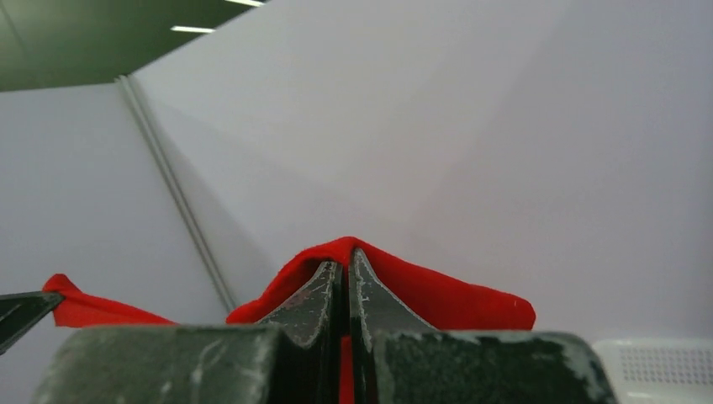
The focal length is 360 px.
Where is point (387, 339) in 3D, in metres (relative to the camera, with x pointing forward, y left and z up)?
(0.035, -0.003, -0.013)

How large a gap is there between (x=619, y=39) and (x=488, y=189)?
314 millimetres

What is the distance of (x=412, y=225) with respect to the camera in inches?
31.99

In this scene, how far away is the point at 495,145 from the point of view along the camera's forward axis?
2.234 ft

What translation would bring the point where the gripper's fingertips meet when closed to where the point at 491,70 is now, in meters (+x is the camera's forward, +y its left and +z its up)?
(0.490, -0.242, 0.257)

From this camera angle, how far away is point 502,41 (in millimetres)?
617

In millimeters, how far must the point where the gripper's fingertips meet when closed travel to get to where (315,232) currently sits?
784

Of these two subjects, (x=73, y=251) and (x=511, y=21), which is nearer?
(x=511, y=21)

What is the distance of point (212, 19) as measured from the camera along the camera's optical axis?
2192 millimetres

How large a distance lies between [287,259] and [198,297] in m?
0.31

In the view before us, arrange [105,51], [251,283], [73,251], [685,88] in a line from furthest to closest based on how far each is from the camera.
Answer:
[105,51] > [251,283] > [73,251] > [685,88]

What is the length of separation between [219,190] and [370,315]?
1.00 metres

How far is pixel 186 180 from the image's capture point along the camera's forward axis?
1.04 m

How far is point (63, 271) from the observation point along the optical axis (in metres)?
0.78

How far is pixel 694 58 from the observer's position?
0.53 metres

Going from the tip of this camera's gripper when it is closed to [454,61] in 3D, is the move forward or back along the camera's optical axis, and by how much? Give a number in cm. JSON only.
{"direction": "forward", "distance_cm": 50.8}

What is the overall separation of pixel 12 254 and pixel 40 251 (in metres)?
0.04

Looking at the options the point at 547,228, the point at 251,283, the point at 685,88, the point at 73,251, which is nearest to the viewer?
the point at 685,88

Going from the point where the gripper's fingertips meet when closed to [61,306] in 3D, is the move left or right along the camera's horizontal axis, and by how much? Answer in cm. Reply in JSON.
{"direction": "left", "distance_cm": 31.1}

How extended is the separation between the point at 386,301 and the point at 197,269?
111.5cm

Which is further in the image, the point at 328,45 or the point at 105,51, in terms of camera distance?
the point at 105,51

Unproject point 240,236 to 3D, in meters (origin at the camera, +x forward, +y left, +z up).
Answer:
(1.037, 0.331, -0.090)

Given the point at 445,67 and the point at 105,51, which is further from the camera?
the point at 105,51

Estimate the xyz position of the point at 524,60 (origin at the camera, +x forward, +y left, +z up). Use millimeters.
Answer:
(615, -285, 246)

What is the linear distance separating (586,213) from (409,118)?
0.37m

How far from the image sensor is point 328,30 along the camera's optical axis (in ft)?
2.38

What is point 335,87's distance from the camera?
765 millimetres
